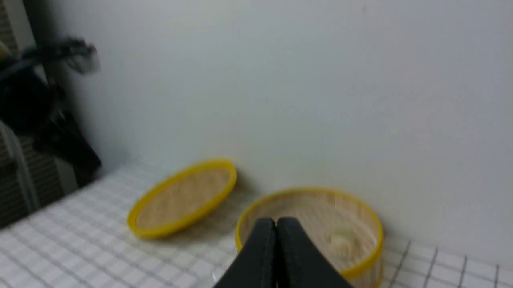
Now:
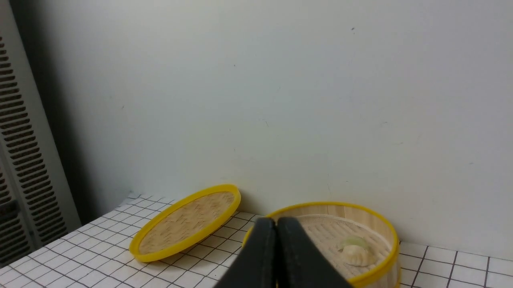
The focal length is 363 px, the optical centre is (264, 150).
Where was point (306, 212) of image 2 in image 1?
[299, 197]
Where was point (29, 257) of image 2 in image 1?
[28, 222]
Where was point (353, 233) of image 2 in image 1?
[342, 225]
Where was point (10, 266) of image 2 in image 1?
[10, 230]
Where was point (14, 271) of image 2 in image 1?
[13, 236]
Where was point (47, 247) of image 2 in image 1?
[45, 212]
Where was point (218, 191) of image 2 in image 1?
[215, 171]
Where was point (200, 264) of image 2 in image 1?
[195, 243]
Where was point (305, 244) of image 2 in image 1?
on the gripper
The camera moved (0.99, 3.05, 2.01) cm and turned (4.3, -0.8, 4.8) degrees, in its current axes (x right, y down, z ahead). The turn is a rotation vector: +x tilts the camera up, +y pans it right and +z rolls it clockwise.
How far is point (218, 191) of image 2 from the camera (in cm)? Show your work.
Same point in image 1: (215, 171)
Lens distortion: small
Corrected for the turn = (215, 171) rotated by (-4.3, 0.8, -4.8) degrees = (223, 202)
Shift in y = 202 - 191 = 11 px
Pixels from centre = 202 - 150 = 52 px
Depth = (focal length * move down - pixels from centre * move ahead) / shift = (363 * 3.05 - 52 * 2.01) / 11 = (1107.15 - 104.52) / 11 = 1002.63 / 11 = 91.1 cm
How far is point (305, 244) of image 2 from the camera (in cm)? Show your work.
Same point in image 1: it moves with the camera, so can't triangulate
Depth ~ 9.6 cm
